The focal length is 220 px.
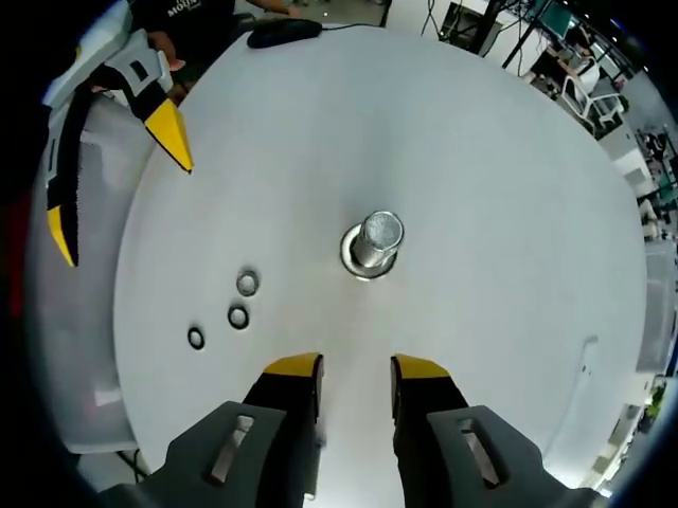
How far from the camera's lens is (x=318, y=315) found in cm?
14.7

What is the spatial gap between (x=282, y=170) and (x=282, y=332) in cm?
12.2

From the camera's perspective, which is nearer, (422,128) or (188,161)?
(188,161)

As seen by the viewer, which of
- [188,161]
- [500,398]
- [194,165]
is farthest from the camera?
[194,165]

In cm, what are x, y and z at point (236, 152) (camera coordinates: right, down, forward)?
(-9.7, -9.4, 16.6)

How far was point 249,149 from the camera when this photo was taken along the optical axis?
16.7 centimetres

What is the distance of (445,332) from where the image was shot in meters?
0.147

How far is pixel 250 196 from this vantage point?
0.524 feet

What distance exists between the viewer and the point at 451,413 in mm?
51

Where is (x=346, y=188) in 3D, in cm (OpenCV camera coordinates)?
(0.0, -5.2, 16.2)

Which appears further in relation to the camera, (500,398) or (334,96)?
(334,96)

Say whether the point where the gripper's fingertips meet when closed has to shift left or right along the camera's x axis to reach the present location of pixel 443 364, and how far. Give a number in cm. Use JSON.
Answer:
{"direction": "right", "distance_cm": 6.8}

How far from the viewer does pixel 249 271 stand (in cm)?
15.1

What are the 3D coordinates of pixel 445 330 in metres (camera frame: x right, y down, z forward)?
(0.072, 0.053, 0.148)

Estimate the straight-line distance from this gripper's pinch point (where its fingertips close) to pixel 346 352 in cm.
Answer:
1.9

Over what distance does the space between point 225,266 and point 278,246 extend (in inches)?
1.77

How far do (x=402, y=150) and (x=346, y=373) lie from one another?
0.178m

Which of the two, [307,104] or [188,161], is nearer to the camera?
[188,161]

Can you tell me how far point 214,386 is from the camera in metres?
0.136

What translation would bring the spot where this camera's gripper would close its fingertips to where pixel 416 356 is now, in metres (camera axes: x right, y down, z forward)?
(0.046, 0.008, 0.019)

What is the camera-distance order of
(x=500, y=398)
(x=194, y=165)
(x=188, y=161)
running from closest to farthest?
1. (x=188, y=161)
2. (x=500, y=398)
3. (x=194, y=165)

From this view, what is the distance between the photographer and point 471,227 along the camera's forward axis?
0.161m

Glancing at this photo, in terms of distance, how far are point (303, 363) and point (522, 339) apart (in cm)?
18.9

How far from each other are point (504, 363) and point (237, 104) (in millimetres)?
361

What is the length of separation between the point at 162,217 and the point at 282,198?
12.5 centimetres

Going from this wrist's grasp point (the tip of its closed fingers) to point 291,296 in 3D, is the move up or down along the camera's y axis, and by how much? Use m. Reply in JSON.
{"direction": "up", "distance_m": 0.036}

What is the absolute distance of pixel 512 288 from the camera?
0.154 meters
